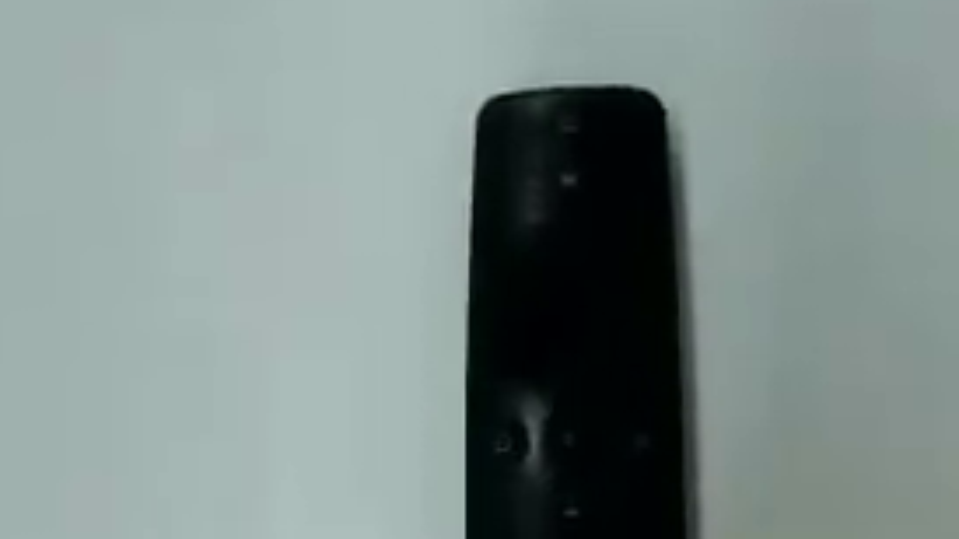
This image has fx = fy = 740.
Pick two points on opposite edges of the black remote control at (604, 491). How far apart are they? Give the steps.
Actual size ≈ 3.4 cm
Edge pixels: (467, 491), (684, 491)
Size in the image = 684 - 467 = 217 px
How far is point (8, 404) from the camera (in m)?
0.15
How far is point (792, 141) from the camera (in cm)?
15.6
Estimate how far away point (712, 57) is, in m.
0.16
